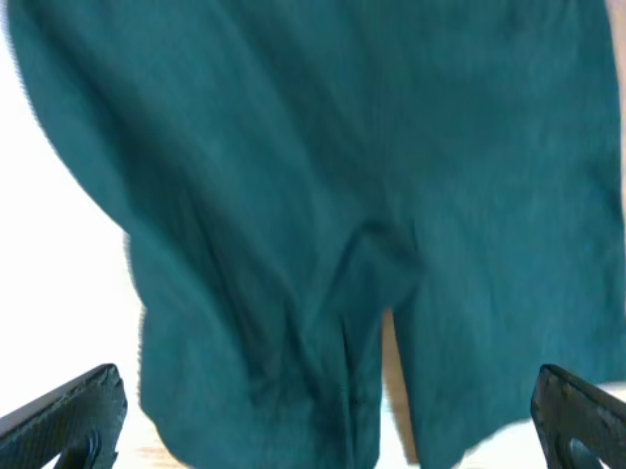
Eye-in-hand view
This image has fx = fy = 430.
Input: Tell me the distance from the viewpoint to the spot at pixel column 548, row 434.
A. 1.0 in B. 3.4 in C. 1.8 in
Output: B
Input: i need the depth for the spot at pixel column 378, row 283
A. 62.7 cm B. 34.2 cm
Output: B
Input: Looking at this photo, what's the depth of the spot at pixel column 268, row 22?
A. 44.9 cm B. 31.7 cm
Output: B
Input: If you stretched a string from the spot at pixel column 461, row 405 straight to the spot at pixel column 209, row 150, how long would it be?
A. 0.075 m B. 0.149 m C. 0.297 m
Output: C
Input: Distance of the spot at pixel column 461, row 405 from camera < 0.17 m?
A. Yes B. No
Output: B
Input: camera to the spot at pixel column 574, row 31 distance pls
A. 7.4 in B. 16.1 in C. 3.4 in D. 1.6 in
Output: B
